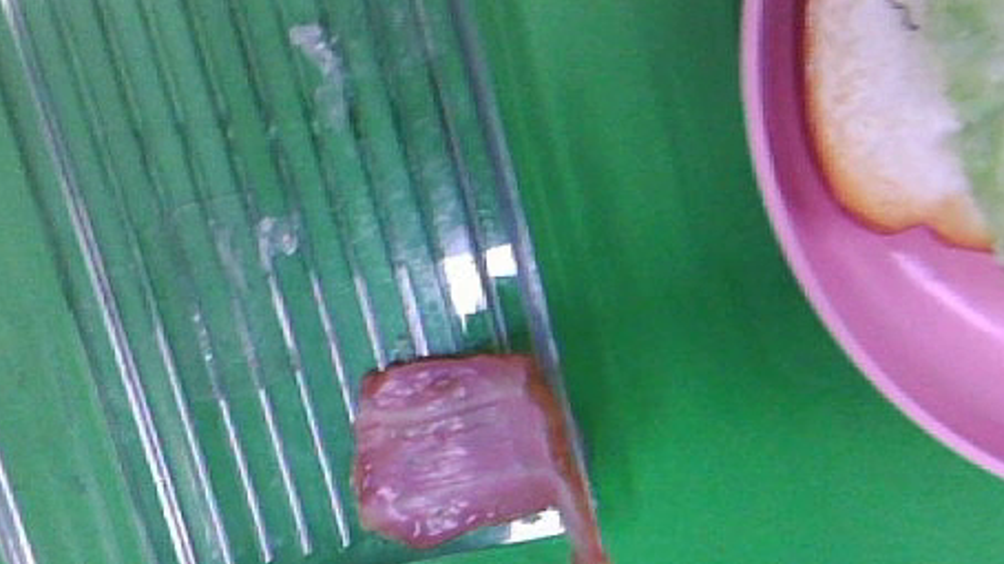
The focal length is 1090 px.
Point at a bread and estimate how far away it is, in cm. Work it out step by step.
Location: (881, 113)
Edge pixels: (807, 98), (941, 82)
Size in the image = √((941 - 807)² + (98 - 82)²) = 135 px
True size ≈ 2.9 cm
Distance = focal length × true size / size in the image = 1090 × 2.9 / 135 = 23.4 cm
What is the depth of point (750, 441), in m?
0.288
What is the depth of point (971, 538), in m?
0.290
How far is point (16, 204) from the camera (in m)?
0.287
